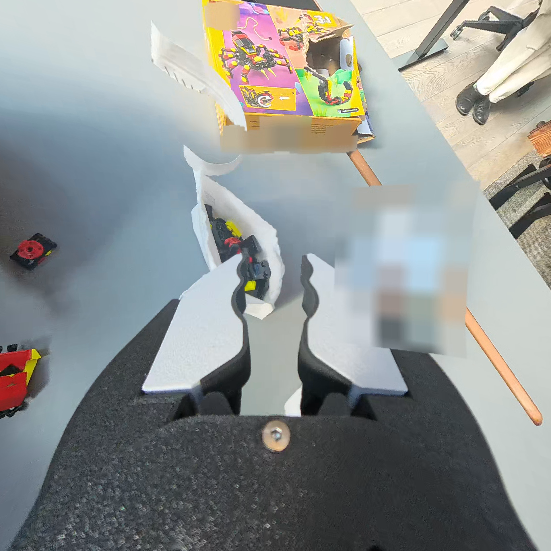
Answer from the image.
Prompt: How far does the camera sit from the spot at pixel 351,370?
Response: Approx. 0.067 metres.

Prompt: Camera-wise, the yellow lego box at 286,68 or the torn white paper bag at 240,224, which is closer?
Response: The torn white paper bag.

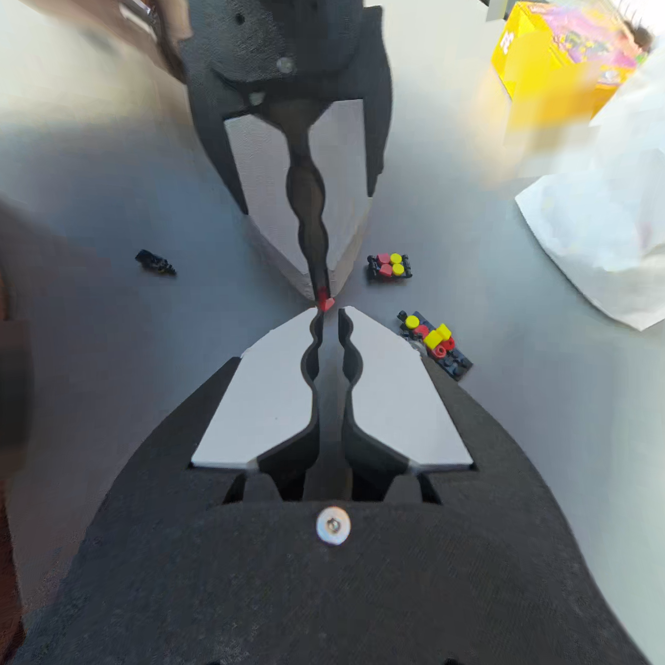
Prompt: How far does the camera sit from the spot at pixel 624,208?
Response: Approx. 0.172 metres.

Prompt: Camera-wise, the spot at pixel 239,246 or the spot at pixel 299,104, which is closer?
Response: The spot at pixel 299,104.

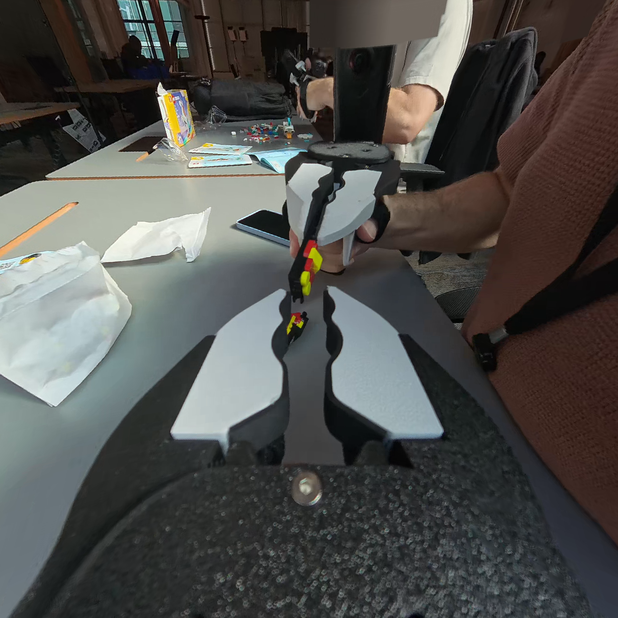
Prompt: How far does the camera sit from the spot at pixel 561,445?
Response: Approx. 0.158 metres.

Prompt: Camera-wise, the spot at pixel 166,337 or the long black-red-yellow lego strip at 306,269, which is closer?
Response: The long black-red-yellow lego strip at 306,269.

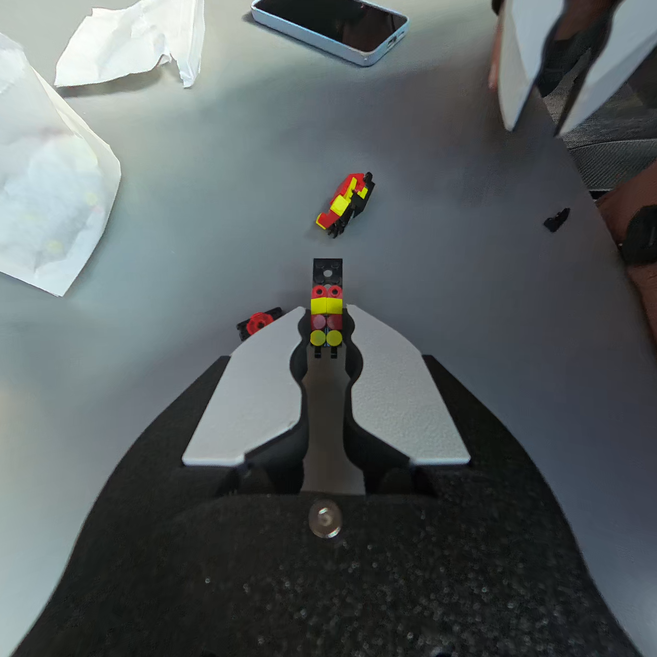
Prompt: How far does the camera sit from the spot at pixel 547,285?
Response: Approx. 0.177 metres.

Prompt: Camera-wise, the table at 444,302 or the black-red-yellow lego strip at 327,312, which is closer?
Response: The black-red-yellow lego strip.

